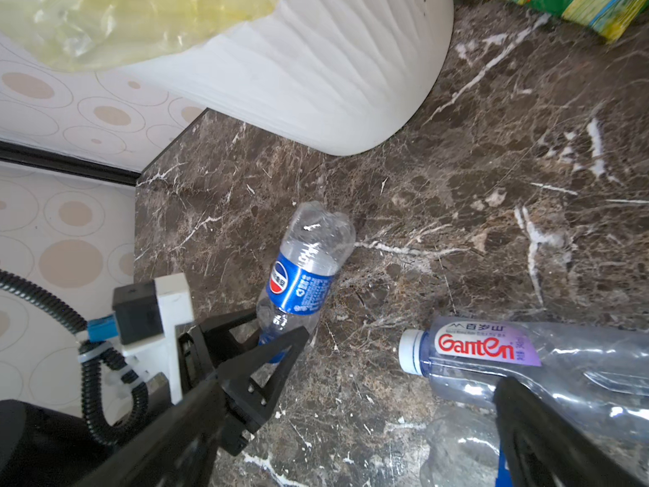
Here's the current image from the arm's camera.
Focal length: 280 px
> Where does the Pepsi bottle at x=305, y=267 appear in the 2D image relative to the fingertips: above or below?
above
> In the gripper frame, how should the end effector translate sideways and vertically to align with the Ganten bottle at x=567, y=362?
11.8 cm to the right, then 4.4 cm down
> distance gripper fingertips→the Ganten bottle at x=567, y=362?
around 13.5 cm
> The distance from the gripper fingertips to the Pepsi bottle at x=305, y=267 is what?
around 15.4 cm
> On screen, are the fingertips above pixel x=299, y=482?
yes
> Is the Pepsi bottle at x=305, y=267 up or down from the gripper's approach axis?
down
